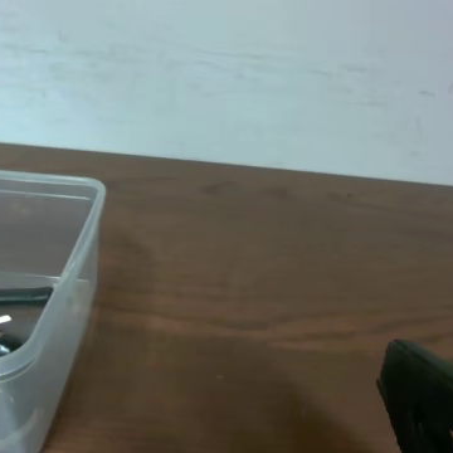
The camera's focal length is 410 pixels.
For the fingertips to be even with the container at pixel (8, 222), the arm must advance 24.2 cm.
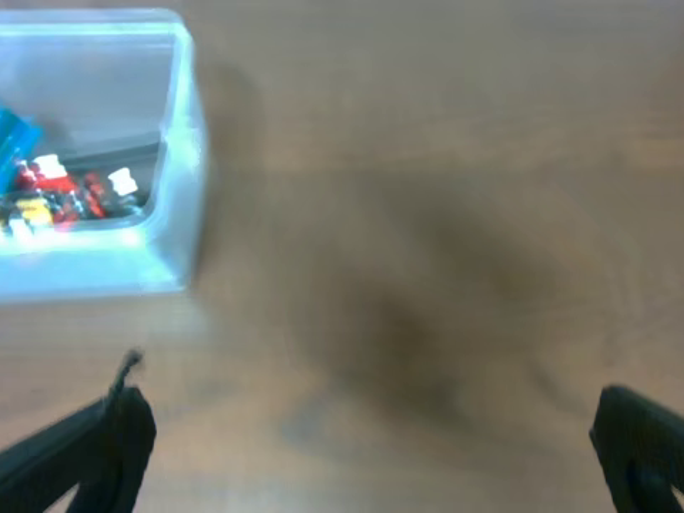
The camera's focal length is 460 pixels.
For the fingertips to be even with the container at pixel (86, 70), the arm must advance 31.0 cm.
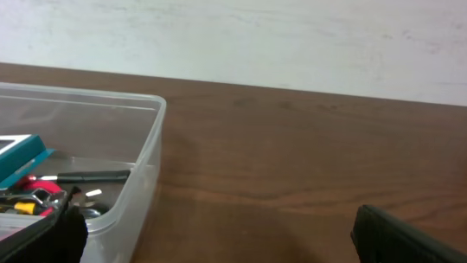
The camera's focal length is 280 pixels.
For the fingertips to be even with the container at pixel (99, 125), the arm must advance 24.2 cm.
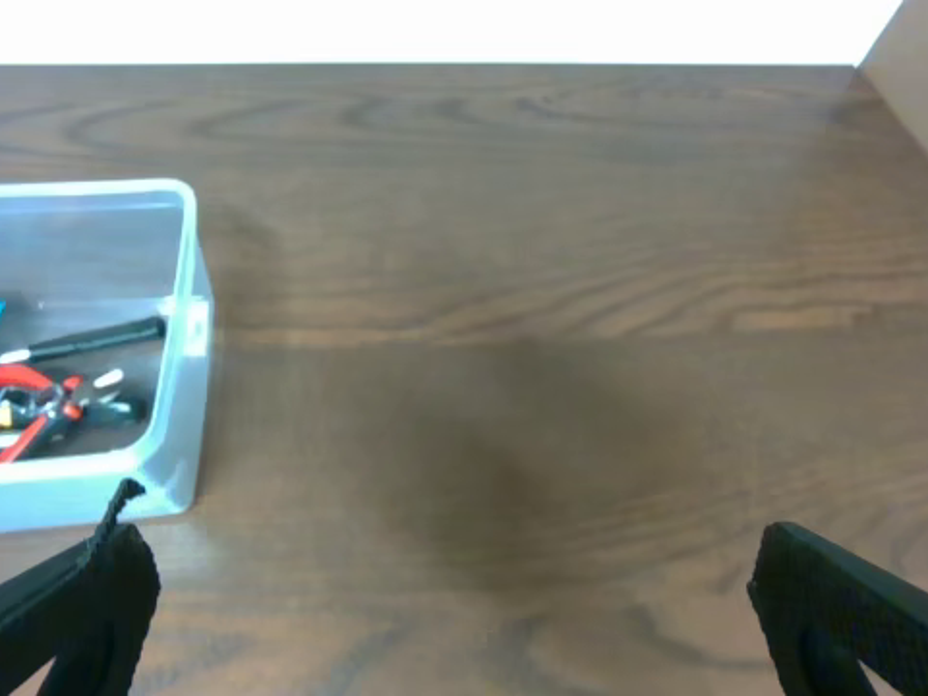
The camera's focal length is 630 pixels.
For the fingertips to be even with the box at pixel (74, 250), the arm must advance 31.9 cm.
